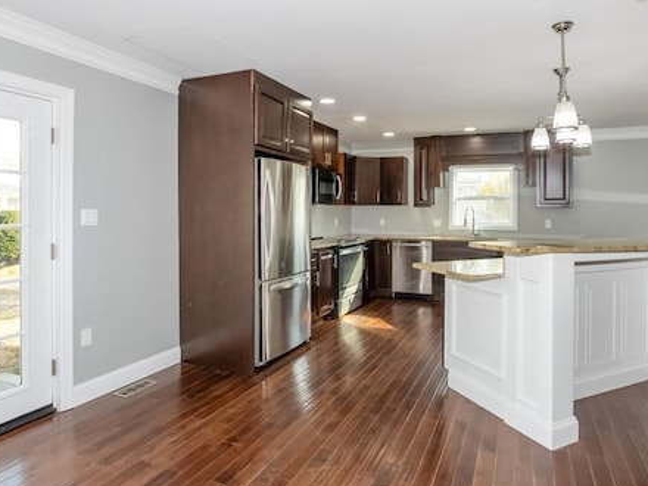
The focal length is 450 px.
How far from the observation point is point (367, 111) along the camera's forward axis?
4.79 meters

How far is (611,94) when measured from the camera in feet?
13.1

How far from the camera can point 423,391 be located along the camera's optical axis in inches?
129

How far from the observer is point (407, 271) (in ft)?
21.3

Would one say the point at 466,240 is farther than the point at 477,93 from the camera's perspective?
Yes

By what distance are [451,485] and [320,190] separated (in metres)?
4.04

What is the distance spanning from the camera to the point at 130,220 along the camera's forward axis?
138 inches

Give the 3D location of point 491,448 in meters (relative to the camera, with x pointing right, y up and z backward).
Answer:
(0.92, -1.12, -2.47)

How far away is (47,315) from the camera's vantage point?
308 centimetres

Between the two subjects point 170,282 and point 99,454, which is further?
point 170,282

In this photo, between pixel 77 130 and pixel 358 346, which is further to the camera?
pixel 358 346

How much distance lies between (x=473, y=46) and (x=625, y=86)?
1874mm

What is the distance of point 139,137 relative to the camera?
354cm

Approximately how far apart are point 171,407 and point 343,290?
2.88 meters

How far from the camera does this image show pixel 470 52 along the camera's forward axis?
2952 millimetres

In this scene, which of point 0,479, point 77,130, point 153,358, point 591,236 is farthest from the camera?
point 591,236

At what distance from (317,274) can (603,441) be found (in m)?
3.16

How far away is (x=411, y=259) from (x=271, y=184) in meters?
3.32

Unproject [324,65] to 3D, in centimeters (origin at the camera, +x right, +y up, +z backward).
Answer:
(1, 134, -332)

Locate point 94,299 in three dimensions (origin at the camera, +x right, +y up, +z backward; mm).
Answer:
(-1591, -388, -3300)

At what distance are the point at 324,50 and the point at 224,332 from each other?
7.57 ft

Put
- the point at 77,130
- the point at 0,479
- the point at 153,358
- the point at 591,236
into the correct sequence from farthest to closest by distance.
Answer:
1. the point at 591,236
2. the point at 153,358
3. the point at 77,130
4. the point at 0,479

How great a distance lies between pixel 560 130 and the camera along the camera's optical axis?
2619 millimetres
